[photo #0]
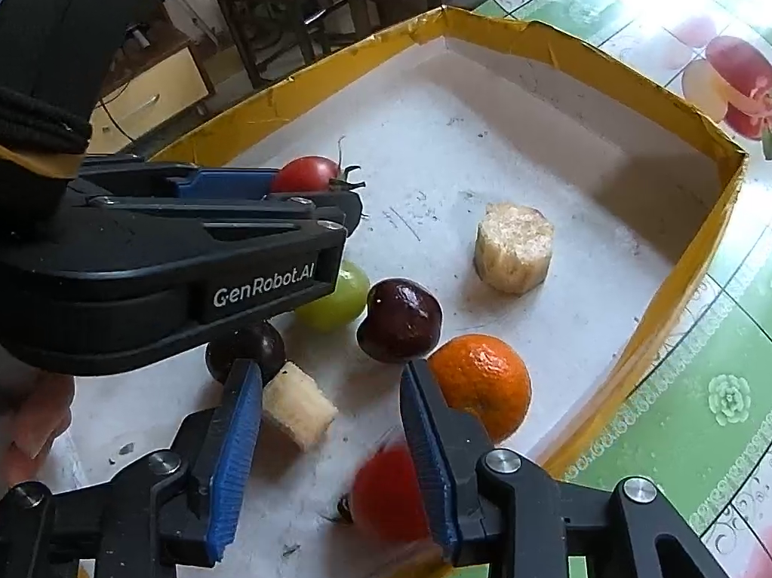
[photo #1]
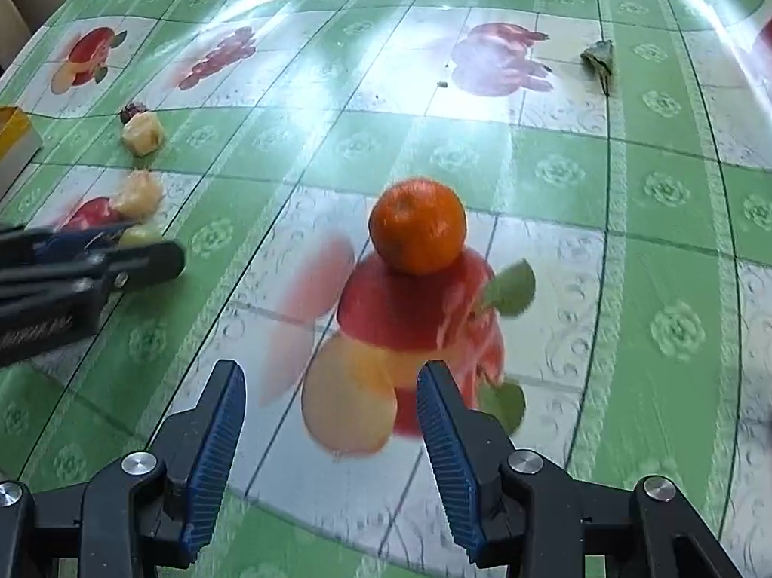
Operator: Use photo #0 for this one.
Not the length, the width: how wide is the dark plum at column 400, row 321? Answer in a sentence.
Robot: The breadth of the dark plum at column 400, row 321 is about 1.0 inches.
